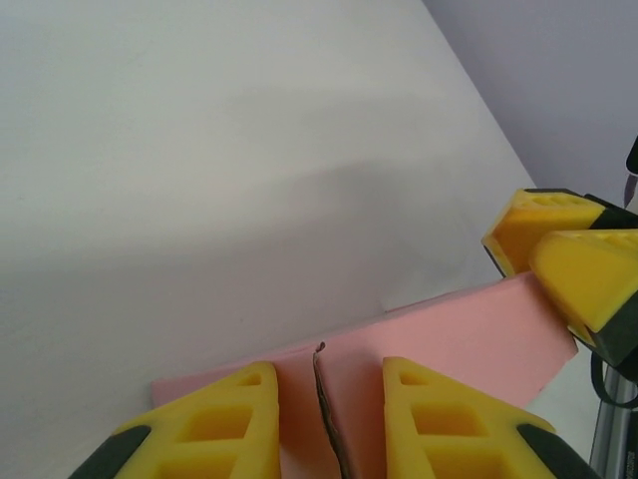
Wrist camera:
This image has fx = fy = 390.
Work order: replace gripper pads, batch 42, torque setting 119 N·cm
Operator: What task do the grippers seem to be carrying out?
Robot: Two robot grippers seem to be handling a pink box-like object together, perhaps opening or sealing it.
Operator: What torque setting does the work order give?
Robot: 119 N·cm
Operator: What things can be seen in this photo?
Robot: Yellow and black gripper fingers, a pink box-like object, a thin dark strip, a white surface
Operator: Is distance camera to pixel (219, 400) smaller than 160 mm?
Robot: yes
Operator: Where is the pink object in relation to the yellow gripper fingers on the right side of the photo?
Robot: Its right end is next to the yellow fingers on the right, which seem to be gripping it.
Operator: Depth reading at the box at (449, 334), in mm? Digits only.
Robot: 109
